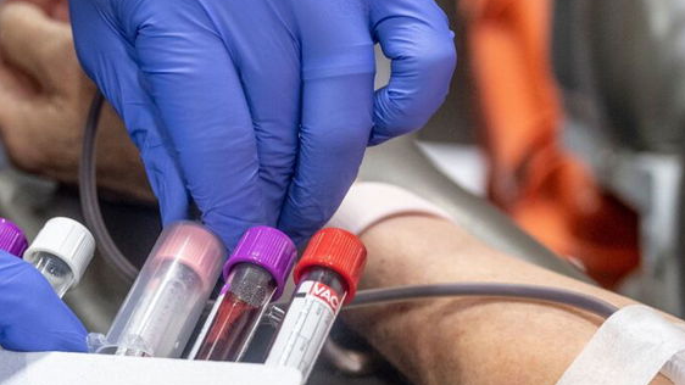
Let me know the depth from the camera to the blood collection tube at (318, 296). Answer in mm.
about 528 millimeters
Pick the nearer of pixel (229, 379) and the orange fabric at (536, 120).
pixel (229, 379)
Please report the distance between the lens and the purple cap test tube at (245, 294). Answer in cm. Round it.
about 54 centimeters
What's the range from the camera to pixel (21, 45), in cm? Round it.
about 71 centimeters
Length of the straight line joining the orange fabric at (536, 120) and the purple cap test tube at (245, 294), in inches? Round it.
about 28 inches
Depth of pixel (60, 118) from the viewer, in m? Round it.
about 0.69 meters
